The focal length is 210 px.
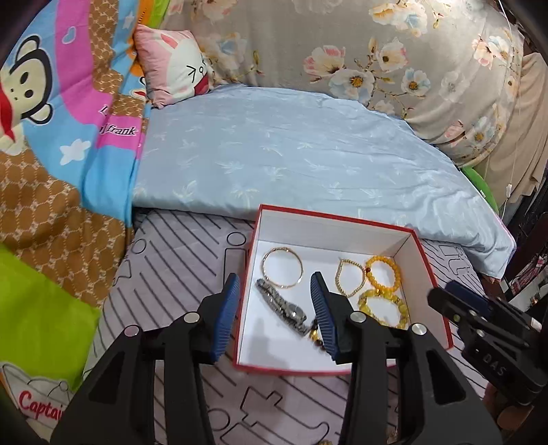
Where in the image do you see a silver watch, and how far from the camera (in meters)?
(282, 306), 0.222 meters

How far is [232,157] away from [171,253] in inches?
8.15

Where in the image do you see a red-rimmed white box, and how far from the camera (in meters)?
(343, 218), 0.262 meters

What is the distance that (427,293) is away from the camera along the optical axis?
20.7 centimetres

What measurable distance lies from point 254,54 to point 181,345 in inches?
40.37

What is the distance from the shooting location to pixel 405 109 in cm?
83.9

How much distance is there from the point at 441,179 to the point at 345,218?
0.570 metres

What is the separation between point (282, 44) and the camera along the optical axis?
2.199 ft

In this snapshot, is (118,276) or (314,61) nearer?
(118,276)

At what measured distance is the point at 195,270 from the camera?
244 millimetres

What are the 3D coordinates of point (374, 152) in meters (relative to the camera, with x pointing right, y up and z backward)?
(0.284, 0.198, -0.529)

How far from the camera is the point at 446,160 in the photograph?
30.51 inches

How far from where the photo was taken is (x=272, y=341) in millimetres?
198

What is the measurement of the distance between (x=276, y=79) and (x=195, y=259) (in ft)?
3.008

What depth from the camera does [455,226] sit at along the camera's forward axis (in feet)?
1.175

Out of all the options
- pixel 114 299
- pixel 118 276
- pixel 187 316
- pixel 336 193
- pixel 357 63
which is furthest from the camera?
pixel 357 63

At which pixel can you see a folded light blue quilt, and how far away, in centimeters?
(291, 150), 43.2 centimeters

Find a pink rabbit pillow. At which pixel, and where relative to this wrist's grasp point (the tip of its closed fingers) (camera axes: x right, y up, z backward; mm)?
(175,65), offset (-344, 581, -391)

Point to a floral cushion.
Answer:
(376, 51)

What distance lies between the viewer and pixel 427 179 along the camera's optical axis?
49.8cm

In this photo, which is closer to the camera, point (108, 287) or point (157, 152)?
point (108, 287)

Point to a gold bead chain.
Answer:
(349, 277)

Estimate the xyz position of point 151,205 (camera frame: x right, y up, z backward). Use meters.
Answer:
(-0.188, 0.025, -0.284)
